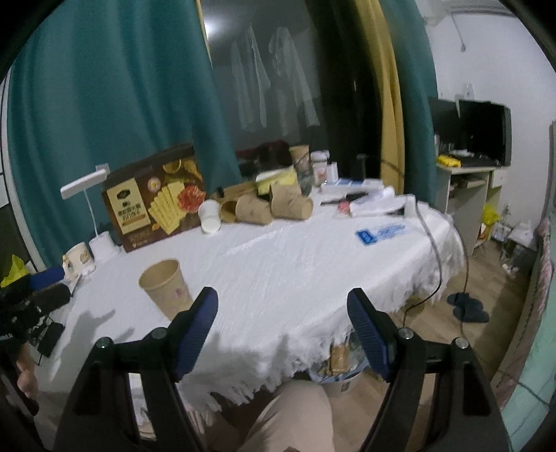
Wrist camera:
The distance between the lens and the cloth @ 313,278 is 13in.
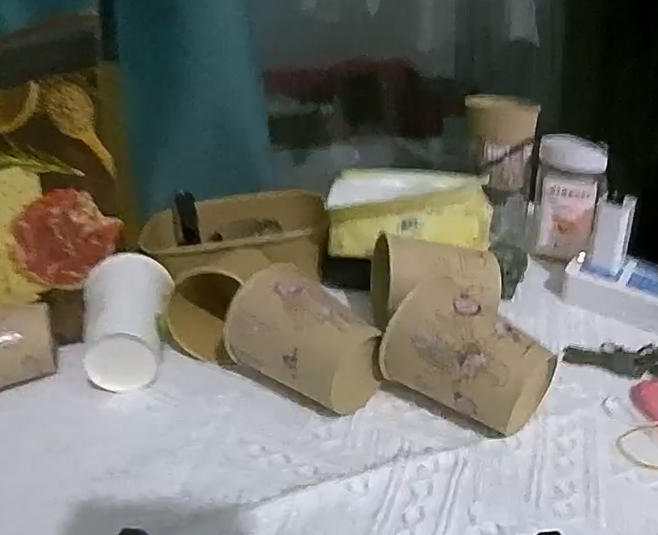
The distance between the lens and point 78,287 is 16in.
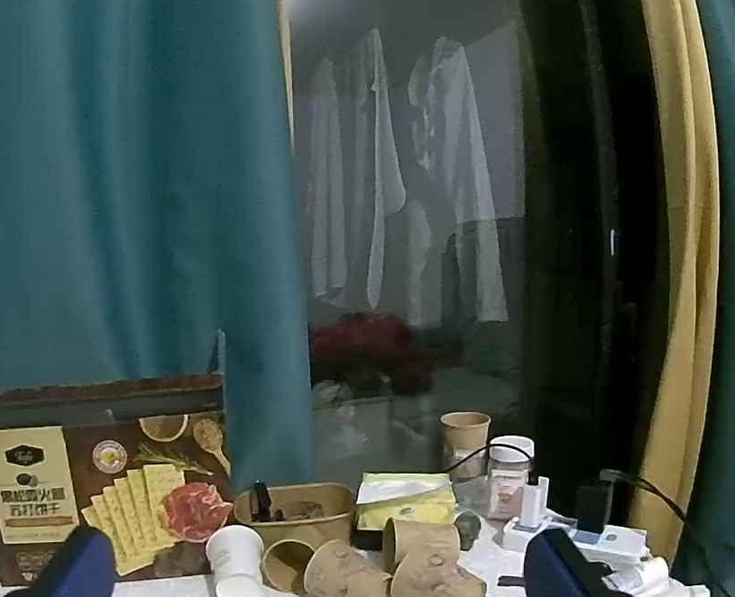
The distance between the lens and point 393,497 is 27in.
